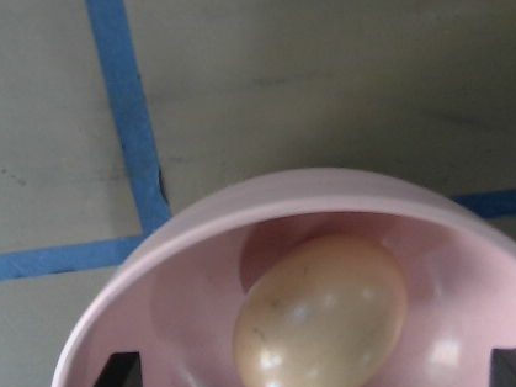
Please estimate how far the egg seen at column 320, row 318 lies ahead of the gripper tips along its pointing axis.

About 6 mm.

